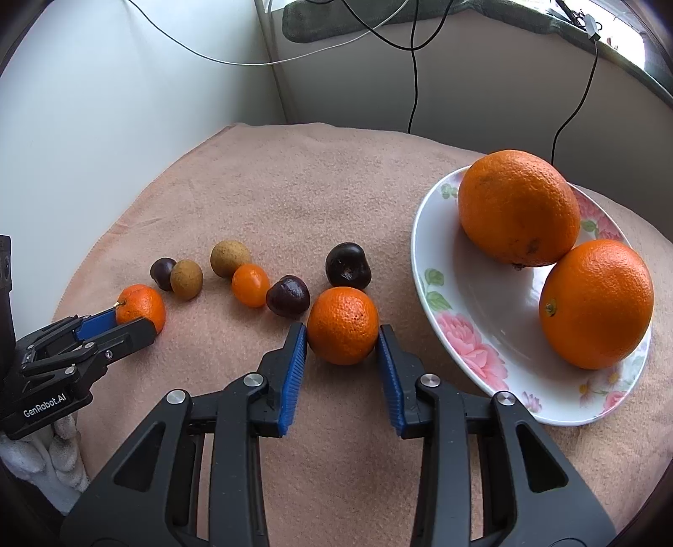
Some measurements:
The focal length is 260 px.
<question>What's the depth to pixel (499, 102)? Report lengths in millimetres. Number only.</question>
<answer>256</answer>
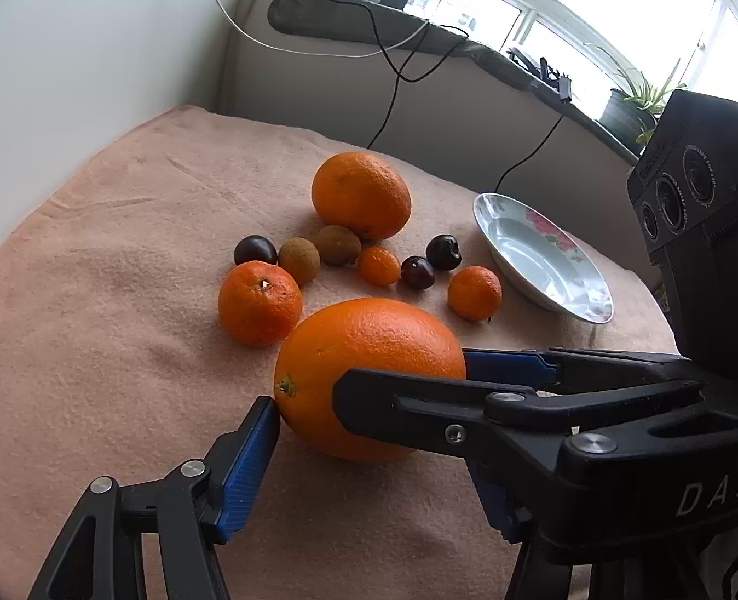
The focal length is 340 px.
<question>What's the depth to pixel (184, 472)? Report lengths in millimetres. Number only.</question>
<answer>66</answer>
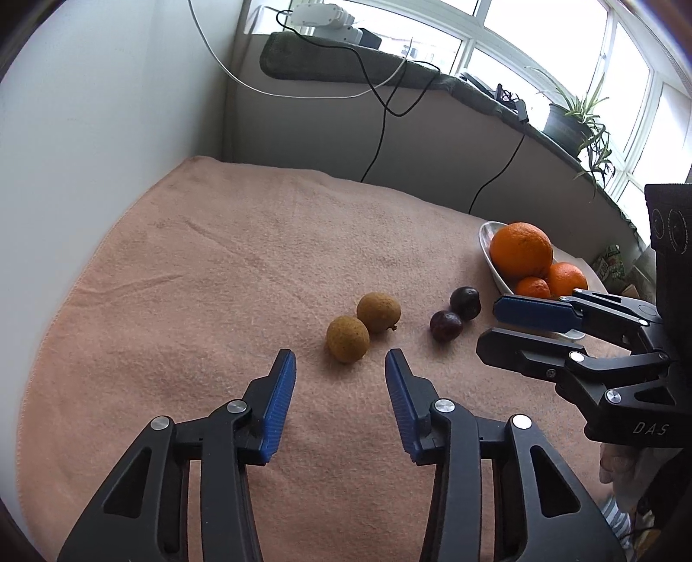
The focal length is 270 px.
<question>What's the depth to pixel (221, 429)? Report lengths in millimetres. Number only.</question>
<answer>65</answer>
